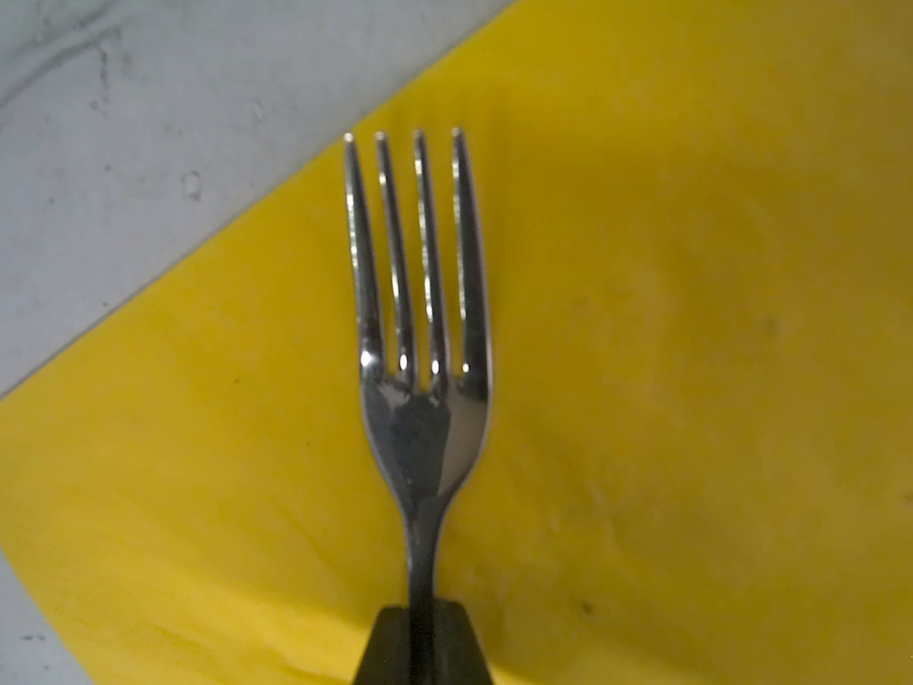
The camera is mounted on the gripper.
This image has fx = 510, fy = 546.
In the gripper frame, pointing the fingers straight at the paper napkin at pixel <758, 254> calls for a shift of 5.1 cm right and 6.5 cm up.
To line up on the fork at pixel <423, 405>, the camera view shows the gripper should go up.
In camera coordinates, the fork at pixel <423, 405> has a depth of 8.4 cm.
